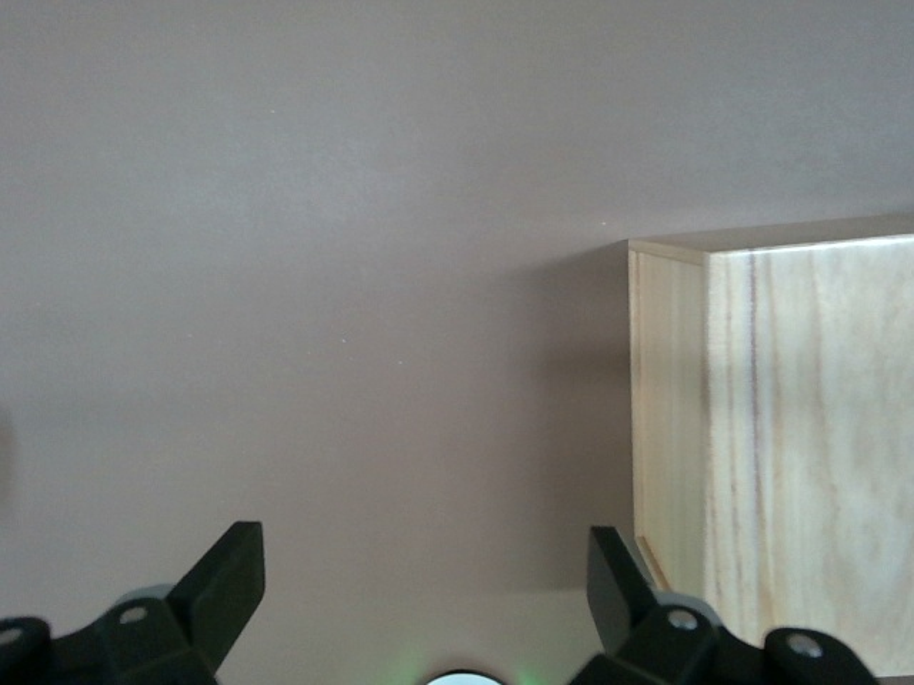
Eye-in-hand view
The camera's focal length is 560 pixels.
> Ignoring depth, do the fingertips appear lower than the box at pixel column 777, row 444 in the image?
Yes.
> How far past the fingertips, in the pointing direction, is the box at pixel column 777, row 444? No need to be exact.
9 inches.
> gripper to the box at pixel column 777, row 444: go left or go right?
Right.
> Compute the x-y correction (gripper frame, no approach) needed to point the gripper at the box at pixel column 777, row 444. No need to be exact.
Right: 9 inches / down: 1 inch.
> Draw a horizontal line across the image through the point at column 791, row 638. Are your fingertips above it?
Yes.
